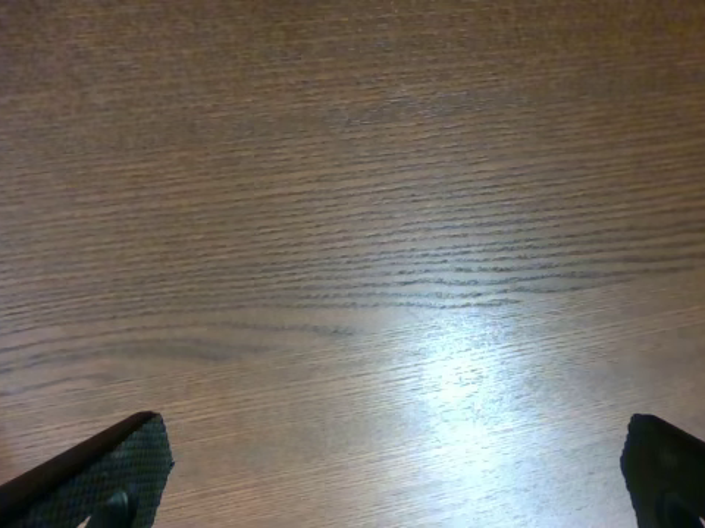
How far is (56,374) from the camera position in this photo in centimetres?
19.5

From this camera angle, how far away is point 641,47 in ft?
0.56

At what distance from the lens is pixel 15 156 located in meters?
0.16

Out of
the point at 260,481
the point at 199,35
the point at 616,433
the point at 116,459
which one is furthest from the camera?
the point at 616,433

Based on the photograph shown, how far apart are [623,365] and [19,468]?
281mm

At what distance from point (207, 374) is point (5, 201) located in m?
0.09

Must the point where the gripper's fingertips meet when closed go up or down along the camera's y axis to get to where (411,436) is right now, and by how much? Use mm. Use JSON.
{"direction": "down", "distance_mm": 50}

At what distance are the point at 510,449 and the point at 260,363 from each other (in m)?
0.14

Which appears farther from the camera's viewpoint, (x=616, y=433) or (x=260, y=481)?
(x=616, y=433)

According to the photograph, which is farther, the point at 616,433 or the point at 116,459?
the point at 616,433

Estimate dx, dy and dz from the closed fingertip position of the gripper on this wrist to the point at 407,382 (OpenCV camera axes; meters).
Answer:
(0.018, 0.020, 0.124)

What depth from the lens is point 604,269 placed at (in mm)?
209

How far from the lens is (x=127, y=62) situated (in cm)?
15.5

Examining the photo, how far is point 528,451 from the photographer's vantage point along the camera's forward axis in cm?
24.8

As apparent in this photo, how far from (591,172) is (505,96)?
51mm

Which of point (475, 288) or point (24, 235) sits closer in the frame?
point (24, 235)

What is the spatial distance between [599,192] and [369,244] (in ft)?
0.33

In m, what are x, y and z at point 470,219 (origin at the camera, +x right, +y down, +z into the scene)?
(0.049, -0.018, 0.191)

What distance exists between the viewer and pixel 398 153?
17.7cm

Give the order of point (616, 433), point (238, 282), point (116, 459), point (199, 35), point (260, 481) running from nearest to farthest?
point (116, 459) → point (199, 35) → point (238, 282) → point (260, 481) → point (616, 433)

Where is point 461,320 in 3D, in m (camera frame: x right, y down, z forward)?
(0.049, 0.025, 0.210)

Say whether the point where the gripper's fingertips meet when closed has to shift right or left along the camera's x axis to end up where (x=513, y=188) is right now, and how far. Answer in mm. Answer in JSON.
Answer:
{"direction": "right", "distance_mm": 58}

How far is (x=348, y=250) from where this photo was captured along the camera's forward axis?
190 mm

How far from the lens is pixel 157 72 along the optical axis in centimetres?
15.7

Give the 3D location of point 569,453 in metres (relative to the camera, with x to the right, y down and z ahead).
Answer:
(0.120, 0.105, 0.253)

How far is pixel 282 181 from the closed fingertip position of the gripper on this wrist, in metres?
0.11

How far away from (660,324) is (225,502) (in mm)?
230
